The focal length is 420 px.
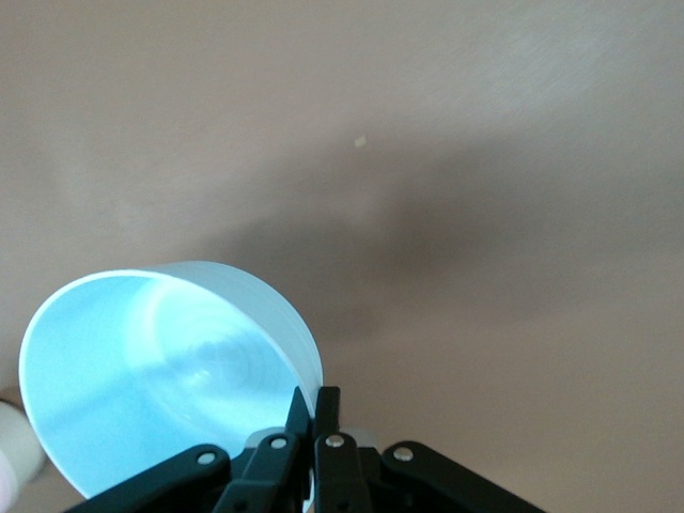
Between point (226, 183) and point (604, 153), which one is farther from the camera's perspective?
point (226, 183)

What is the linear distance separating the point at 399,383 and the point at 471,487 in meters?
0.237

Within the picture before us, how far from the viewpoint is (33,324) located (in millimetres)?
147

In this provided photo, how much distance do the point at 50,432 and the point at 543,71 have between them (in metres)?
0.304

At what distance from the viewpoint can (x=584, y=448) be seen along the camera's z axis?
1.002 ft

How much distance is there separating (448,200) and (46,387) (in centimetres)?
23.5

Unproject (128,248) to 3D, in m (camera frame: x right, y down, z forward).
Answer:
(-0.184, -0.008, 0.351)

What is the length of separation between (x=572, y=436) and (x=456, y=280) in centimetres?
14.9

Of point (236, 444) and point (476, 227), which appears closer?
point (236, 444)

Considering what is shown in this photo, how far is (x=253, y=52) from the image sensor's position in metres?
0.275

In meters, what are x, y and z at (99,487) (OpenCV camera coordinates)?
(-0.103, 0.097, 0.172)

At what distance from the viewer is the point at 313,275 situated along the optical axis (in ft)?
1.036

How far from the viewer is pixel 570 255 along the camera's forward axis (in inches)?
10.39

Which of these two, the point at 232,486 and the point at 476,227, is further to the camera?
the point at 476,227

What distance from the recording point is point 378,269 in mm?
302

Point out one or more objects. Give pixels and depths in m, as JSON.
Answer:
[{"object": "blue bowl", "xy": [160, 374], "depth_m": 0.203}]

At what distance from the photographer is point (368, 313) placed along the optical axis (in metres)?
0.315

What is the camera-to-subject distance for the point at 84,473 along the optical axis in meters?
0.171
